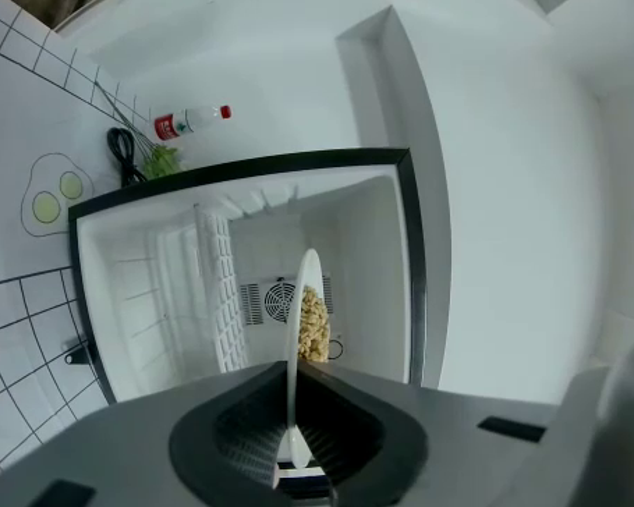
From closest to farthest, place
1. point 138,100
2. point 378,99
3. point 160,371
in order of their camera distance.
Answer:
1. point 160,371
2. point 138,100
3. point 378,99

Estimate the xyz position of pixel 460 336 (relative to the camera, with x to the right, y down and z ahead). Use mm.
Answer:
(398, 220, 508)

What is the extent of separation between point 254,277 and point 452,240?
45.8 cm

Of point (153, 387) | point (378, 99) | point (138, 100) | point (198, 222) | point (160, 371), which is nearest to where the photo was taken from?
point (198, 222)

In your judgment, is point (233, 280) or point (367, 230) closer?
point (367, 230)

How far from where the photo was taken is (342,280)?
1.388 ft

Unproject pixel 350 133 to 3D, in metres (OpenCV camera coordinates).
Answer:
(0.099, -0.334, 0.547)

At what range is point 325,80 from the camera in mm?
521

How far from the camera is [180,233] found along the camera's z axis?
0.365m

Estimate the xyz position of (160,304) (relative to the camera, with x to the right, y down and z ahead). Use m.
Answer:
(-0.302, 0.099, 0.335)

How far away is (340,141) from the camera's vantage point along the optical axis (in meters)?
0.544

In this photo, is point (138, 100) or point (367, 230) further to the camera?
point (138, 100)

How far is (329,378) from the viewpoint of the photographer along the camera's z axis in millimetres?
84

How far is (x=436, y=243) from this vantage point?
0.522 metres

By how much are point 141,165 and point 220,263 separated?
1.084 feet

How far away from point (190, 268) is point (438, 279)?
59.7 centimetres

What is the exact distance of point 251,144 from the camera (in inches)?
19.61

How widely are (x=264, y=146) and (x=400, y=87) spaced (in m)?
0.436

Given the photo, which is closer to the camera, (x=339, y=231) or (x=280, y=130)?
(x=339, y=231)

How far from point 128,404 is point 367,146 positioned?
0.656 meters

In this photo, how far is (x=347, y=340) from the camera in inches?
16.72

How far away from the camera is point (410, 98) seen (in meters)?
0.494

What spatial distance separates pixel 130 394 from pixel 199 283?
0.240 metres
